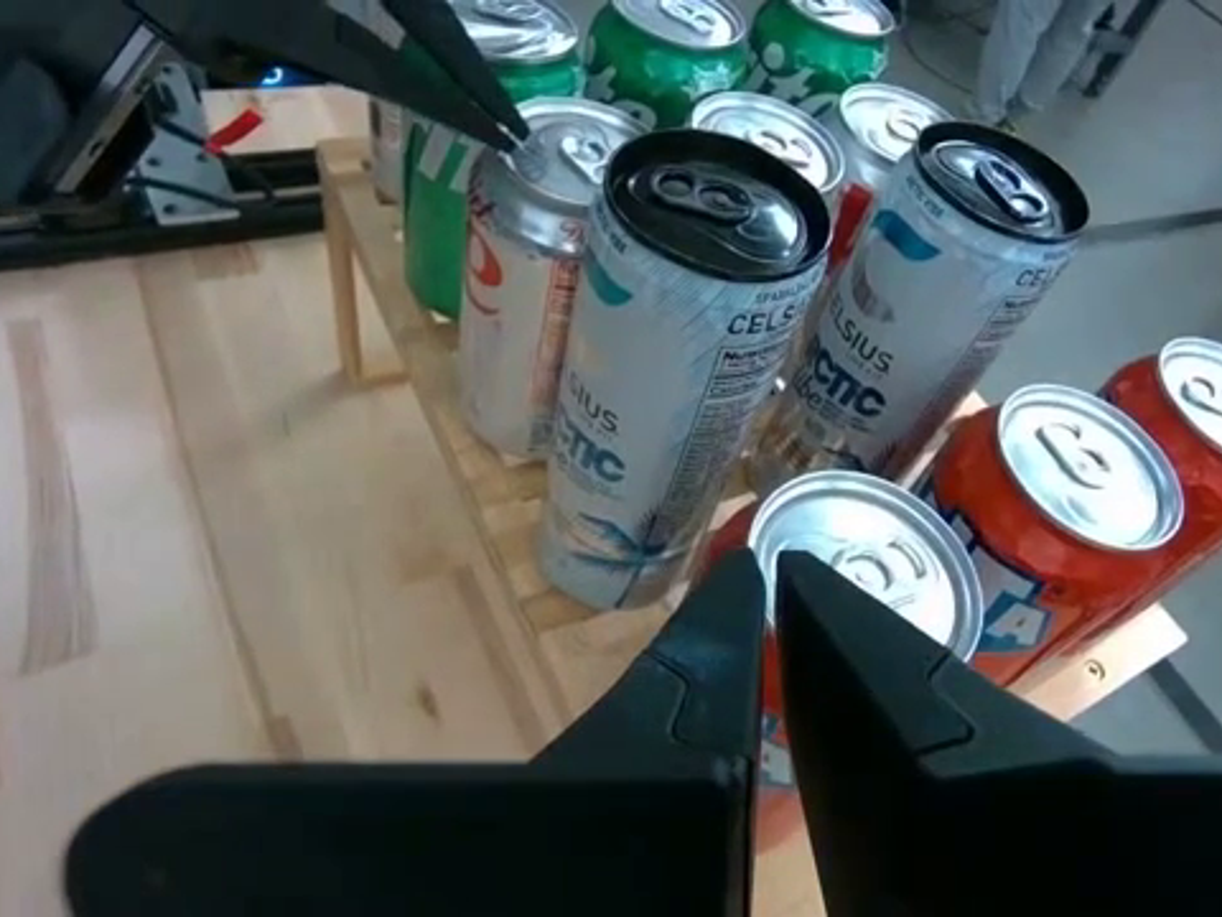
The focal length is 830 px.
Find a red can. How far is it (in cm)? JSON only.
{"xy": [1047, 482], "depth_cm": 21.1}
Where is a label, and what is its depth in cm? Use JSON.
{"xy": [520, 281], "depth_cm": 24.9}
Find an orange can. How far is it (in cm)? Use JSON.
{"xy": [843, 518], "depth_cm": 18.5}
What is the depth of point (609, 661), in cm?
28.0
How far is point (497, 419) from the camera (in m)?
0.30
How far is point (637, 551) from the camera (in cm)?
25.4
